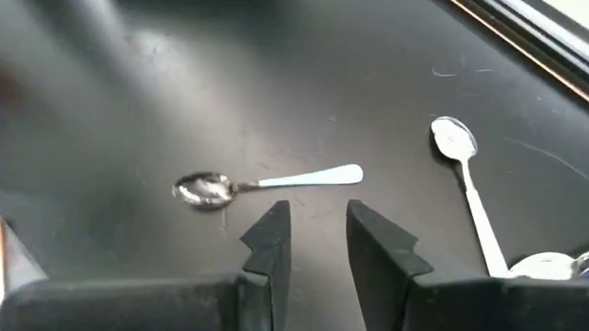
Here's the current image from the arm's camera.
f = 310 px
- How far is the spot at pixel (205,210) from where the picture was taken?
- 28.4 centimetres
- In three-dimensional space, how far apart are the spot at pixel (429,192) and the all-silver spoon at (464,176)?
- 3.5 centimetres
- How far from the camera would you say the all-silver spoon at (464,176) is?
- 28.6 centimetres
